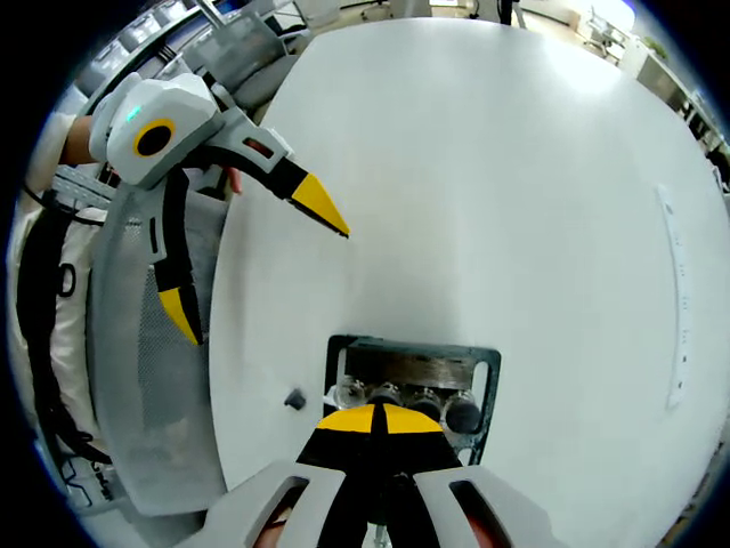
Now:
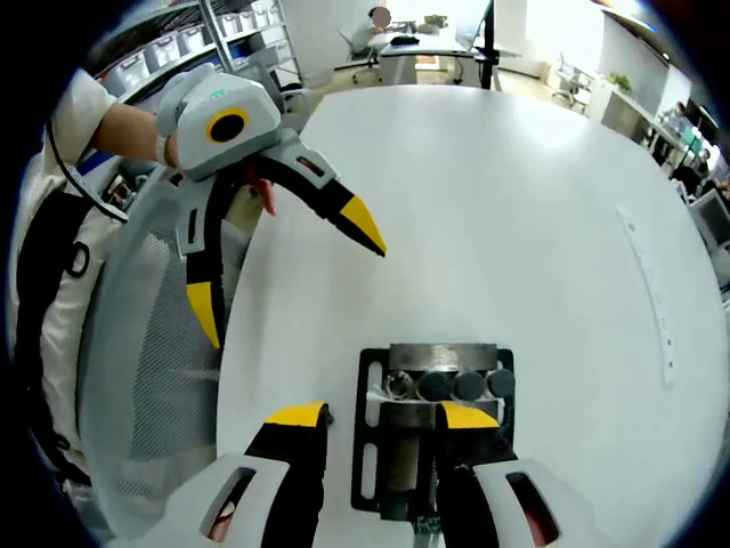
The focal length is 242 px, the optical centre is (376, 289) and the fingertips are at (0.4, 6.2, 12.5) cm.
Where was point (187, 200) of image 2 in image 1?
[145, 208]
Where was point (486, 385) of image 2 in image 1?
[446, 409]
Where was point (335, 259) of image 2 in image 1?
[309, 235]
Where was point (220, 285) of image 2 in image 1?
[191, 283]
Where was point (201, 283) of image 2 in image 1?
[170, 290]
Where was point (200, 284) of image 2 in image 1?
[169, 291]
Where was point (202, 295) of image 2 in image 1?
[173, 300]
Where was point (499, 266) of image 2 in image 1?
[504, 243]
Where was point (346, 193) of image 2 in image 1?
[299, 172]
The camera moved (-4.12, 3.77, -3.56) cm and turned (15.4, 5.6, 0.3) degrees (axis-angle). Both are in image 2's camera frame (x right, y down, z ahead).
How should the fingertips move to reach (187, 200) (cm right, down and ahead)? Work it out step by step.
Match in image 1: (145, 208)
Lens distortion: too large to triangulate
Depth by eye ~ 13.2 cm
Right of the camera ~ -14.3 cm
Down from the camera ~ -6.8 cm
From the fingertips = (right, down, depth) - fingertips = (-14.3, -6.8, 13.2) - (0.4, 6.2, 12.5) = (-14.7, -13.0, 0.7) cm
If I closed now, would that point be between the fingertips? no
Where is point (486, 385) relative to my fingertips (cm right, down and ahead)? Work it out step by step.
Match in image 1: (446, 409)
Lens distortion: large, but it mostly cancels out here
With the camera's turn undone = (446, 409) rotated by (-15.4, -5.6, -0.3) degrees = (433, 500)
Shift in y = 500 - 385 = 115 px
Pixels from centre = 500 - 289 = 211 px
Depth = (focal length * move down - pixels from centre * move ahead) / shift = (242 * 3.77 - 211 * (-3.56)) / 115 = (912.34 - (-751.16)) / 115 = 1663.5 / 115 = 14.5 cm
Right of the camera ~ 7.6 cm
Down from the camera ~ 6.5 cm
From the fingertips = (right, down, depth) - fingertips = (7.6, 6.5, 14.5) - (0.4, 6.2, 12.5) = (7.2, 0.3, 2.0) cm
If I closed now, would that point be between the fingertips? no
